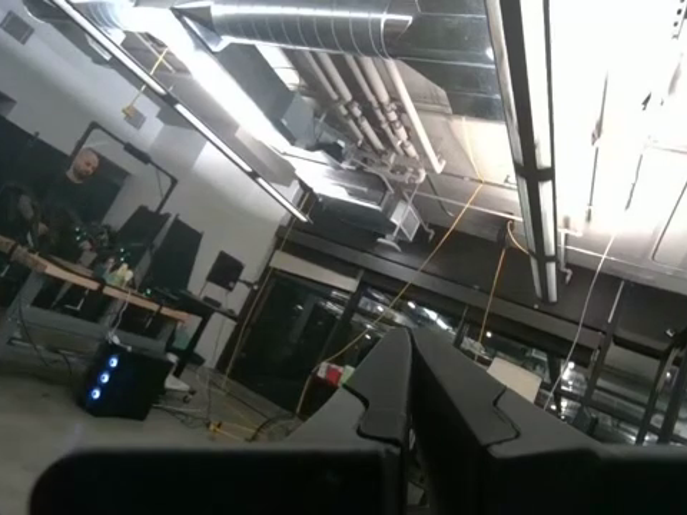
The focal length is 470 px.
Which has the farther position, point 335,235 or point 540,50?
point 335,235

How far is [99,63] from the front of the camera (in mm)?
4354

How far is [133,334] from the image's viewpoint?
3.642 meters

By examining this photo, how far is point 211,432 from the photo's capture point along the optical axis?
3774mm

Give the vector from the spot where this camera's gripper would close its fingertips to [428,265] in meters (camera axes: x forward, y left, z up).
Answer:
(4.998, -0.937, -0.067)

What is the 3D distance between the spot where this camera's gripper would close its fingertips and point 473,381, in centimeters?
3.3

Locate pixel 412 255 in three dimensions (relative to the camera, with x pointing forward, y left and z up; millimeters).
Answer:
(5195, -791, 25)

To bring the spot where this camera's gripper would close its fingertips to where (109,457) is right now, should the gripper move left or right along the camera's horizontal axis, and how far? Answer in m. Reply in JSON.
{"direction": "left", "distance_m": 0.035}

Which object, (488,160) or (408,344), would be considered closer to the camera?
(408,344)

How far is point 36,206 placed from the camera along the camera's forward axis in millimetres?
3667

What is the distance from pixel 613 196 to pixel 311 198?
328.6 cm

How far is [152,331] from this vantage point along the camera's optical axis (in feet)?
12.056

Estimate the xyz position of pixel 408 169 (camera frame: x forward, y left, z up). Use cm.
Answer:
(438.0, -62.6, 83.5)

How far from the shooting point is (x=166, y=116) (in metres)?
4.718

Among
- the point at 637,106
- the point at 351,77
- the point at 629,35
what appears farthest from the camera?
the point at 351,77

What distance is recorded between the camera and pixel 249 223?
17.417ft

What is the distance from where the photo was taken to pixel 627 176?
122.01 inches

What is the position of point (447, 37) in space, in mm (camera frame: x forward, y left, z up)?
(2390, -546, 1149)

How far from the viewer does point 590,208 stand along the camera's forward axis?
3.581 meters

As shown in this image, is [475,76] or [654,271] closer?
[475,76]

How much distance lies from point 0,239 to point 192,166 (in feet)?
6.489

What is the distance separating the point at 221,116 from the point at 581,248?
3678 millimetres

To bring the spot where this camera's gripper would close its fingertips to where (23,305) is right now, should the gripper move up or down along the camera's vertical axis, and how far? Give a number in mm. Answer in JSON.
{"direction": "down", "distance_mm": 281}

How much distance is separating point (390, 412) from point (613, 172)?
3.633m

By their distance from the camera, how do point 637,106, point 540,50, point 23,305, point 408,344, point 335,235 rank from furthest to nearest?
1. point 335,235
2. point 23,305
3. point 637,106
4. point 540,50
5. point 408,344

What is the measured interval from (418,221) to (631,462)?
5.302 meters

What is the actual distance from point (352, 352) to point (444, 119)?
2.613 meters
